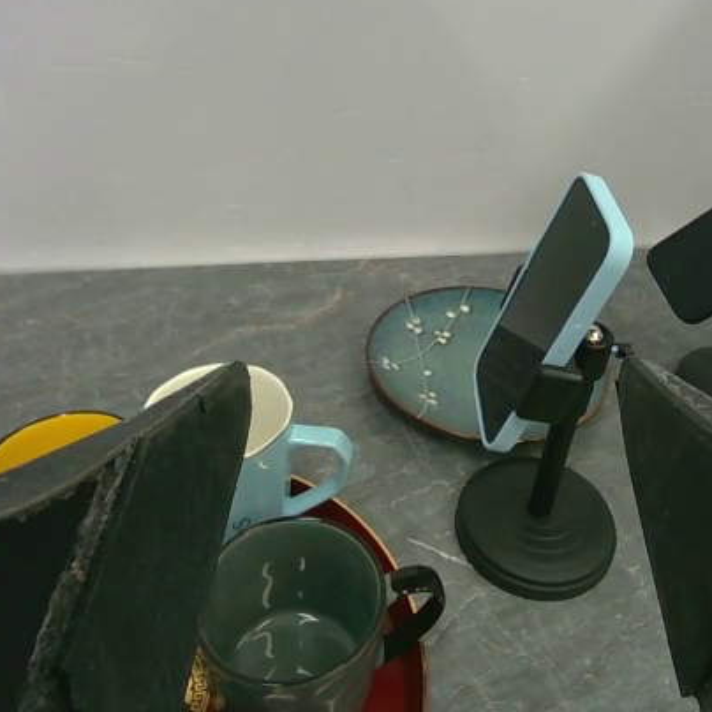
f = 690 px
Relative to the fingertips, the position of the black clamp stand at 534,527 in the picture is lower.
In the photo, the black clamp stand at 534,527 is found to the right of the gripper.
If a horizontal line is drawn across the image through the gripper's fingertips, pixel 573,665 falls below it.
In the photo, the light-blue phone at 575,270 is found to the right of the gripper.
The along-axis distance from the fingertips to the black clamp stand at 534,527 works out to 9 cm.
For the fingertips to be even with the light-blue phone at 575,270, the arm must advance 14 cm.
